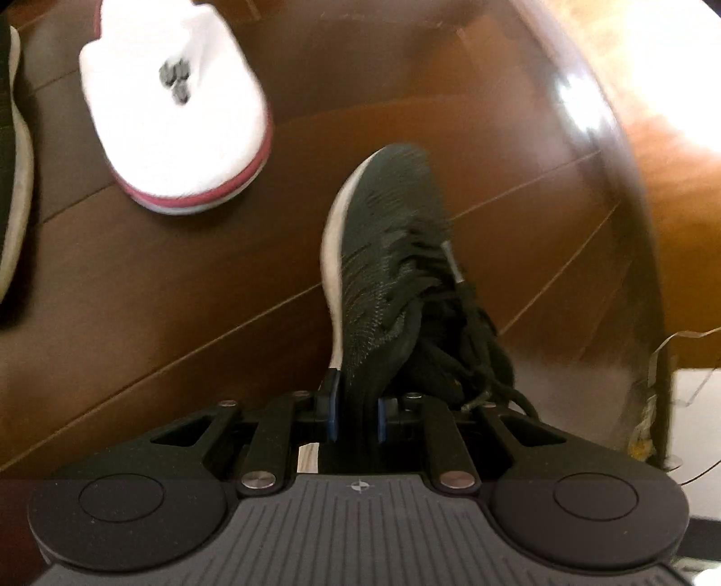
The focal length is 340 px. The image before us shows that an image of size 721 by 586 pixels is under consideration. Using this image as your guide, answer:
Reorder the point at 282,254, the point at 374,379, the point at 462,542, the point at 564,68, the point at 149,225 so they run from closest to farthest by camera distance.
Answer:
the point at 462,542, the point at 374,379, the point at 149,225, the point at 282,254, the point at 564,68

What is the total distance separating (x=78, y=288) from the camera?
0.13 metres

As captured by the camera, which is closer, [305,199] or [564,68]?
[305,199]

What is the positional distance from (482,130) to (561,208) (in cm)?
16.0

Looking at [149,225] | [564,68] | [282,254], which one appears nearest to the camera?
[149,225]

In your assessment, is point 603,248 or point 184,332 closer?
point 184,332

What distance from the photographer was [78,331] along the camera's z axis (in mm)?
132

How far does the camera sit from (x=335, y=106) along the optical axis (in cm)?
21.8

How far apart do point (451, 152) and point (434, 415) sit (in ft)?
0.84

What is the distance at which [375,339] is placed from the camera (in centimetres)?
11.9

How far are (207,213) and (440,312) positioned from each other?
0.14m

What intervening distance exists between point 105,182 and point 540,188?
0.42m

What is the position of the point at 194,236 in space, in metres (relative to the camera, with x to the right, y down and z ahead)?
(-0.093, -0.037, 0.168)

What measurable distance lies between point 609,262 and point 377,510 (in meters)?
0.58

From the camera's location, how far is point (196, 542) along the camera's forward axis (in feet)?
0.14

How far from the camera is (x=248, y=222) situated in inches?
7.24

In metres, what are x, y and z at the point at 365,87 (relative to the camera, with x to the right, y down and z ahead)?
(0.004, -0.176, 0.233)

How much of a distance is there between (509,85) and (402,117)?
23.9 cm

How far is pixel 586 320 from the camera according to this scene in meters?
0.38

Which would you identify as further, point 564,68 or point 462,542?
point 564,68

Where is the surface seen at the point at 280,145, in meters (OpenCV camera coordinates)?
(-0.052, -0.102, 0.195)

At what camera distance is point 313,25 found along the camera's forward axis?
0.21 metres

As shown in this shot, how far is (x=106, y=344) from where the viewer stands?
140 millimetres
